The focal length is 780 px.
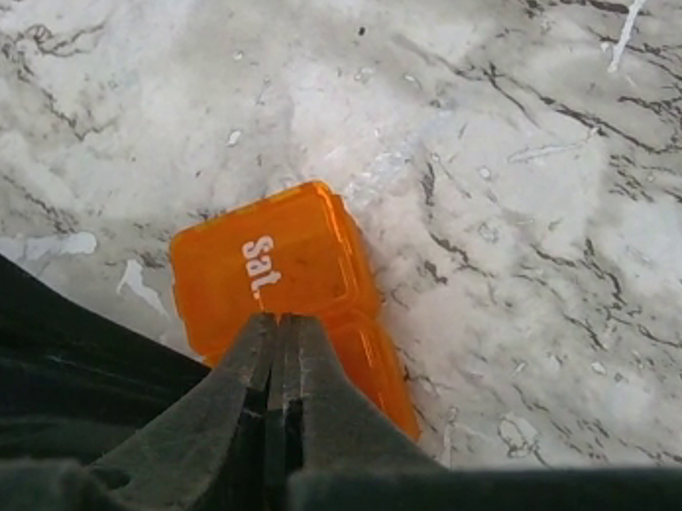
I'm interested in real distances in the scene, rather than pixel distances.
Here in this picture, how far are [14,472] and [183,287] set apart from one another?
0.430 ft

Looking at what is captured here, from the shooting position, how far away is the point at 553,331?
163 mm

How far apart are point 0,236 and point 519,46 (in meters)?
0.14

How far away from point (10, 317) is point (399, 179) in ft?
0.31

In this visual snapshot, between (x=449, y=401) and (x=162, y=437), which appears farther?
(x=449, y=401)

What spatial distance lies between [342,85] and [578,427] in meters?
0.10

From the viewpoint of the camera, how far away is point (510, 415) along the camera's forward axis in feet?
0.53

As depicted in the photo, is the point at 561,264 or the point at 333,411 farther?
the point at 561,264

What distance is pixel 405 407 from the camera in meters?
0.16

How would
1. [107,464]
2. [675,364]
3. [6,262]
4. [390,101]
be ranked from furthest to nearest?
[390,101] > [675,364] > [6,262] > [107,464]

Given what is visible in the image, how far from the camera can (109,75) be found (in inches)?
8.38

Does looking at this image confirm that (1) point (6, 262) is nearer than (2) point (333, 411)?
No

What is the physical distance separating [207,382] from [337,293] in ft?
0.16

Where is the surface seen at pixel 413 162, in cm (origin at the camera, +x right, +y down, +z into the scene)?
(1.7, -2.2, 18.1)

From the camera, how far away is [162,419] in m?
0.09

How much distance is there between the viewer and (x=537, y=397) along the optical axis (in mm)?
160

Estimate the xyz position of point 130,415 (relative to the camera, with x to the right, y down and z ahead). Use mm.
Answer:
(-35, 26, 127)

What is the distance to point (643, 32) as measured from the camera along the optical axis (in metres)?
0.17

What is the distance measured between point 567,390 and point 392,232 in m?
0.05

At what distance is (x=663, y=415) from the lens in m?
0.15

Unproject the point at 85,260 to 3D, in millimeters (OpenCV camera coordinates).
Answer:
(-67, 1, 200)

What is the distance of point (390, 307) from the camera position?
6.84 inches

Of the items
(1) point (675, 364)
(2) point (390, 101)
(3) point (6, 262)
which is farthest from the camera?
(2) point (390, 101)
